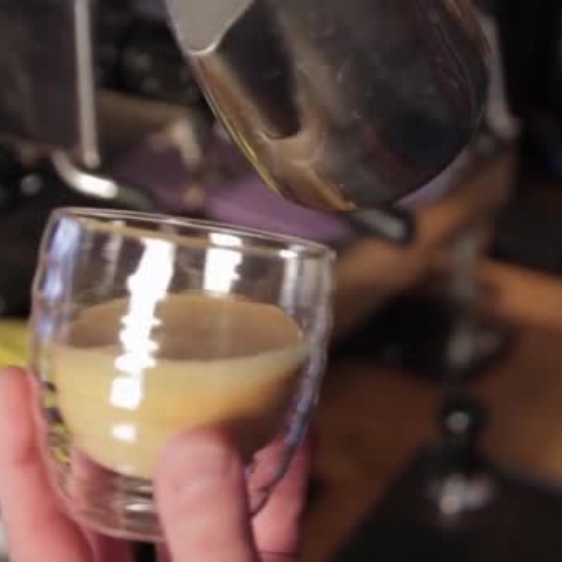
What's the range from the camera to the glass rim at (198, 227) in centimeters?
Roughly 48.0 centimeters from the viewpoint.
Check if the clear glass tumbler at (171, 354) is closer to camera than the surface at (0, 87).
yes
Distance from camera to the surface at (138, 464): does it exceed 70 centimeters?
no
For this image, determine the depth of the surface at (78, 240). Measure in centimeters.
It's about 46.0 centimeters away.
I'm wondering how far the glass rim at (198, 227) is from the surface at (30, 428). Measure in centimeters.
Roughly 7.8 centimeters.
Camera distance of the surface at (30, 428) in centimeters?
44.3 centimeters or so.
